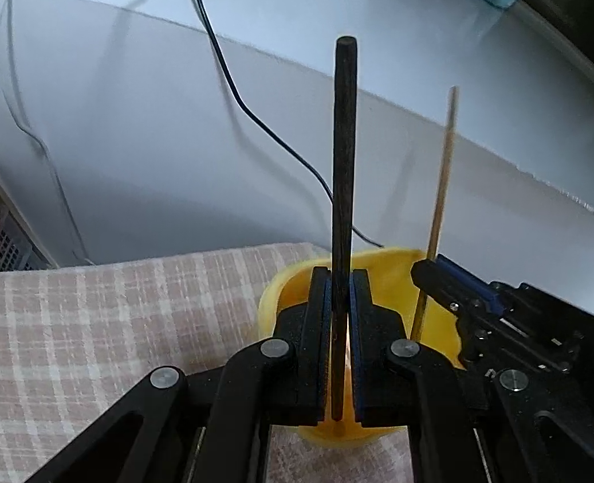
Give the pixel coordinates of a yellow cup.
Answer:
(272, 304)

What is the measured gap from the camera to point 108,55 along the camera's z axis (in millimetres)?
219

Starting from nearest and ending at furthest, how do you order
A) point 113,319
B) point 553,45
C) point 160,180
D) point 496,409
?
point 496,409, point 113,319, point 160,180, point 553,45

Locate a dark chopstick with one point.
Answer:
[345,149]

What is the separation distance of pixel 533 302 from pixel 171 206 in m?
0.378

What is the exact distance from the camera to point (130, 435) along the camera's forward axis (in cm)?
6.3

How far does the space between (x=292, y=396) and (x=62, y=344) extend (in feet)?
0.891

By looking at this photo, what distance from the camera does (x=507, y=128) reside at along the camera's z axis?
0.281m

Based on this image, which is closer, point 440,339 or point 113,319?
point 440,339

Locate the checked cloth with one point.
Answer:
(50, 343)

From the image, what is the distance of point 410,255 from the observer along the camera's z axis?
0.240 m

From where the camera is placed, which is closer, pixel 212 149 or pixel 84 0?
pixel 84 0

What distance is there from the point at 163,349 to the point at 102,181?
0.226 m

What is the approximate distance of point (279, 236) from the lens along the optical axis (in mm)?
424

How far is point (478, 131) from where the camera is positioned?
0.843 feet

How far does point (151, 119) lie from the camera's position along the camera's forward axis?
278mm

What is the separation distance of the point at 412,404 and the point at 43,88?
37.4cm

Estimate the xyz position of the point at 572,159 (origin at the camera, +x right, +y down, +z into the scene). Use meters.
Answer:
(0.332, -0.089, 0.324)

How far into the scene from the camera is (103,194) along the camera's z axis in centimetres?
40.7

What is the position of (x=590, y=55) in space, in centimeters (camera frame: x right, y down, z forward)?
(97.9, -58.9, 74.9)
